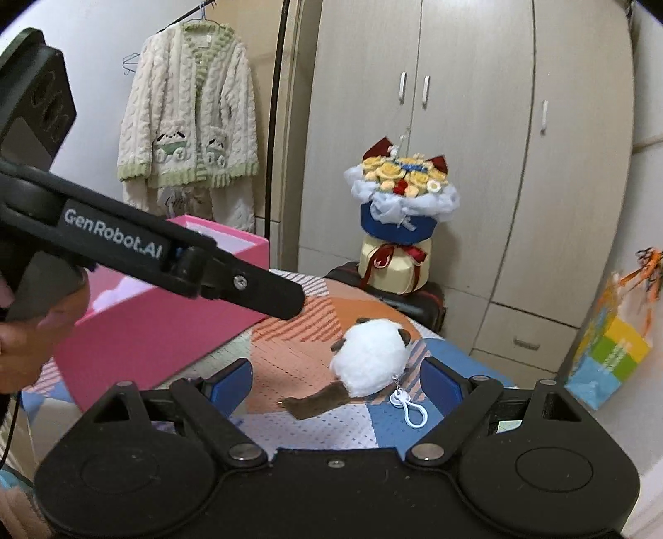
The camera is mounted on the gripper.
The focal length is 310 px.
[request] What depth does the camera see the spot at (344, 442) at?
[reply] 25.9 centimetres
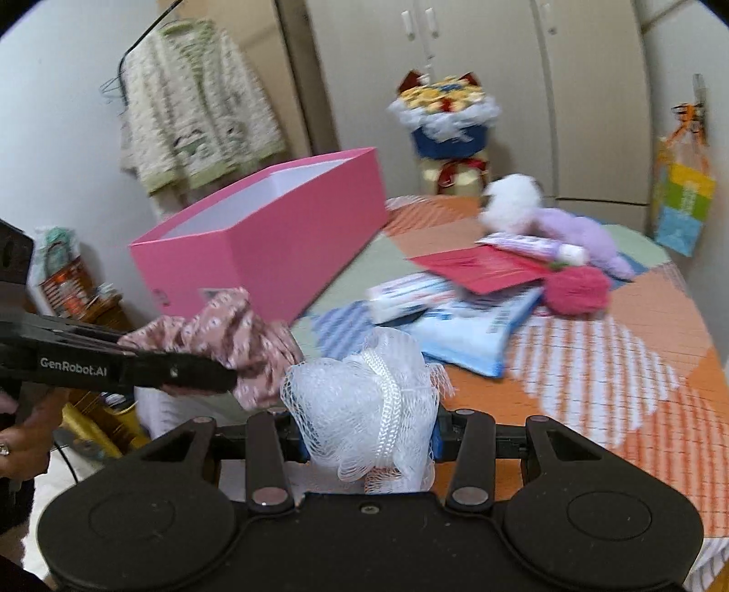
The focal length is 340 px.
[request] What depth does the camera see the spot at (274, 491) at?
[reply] 5.7 centimetres
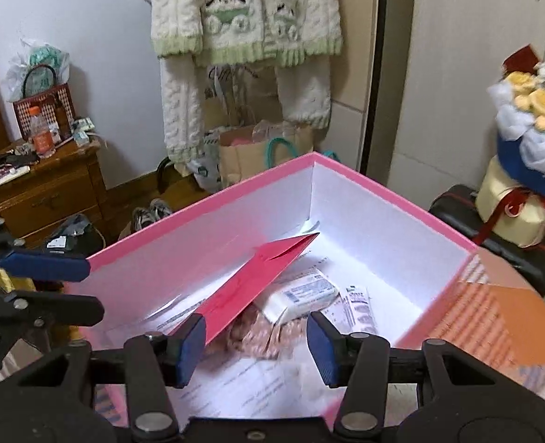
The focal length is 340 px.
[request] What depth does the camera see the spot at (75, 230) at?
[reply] 97.2 centimetres
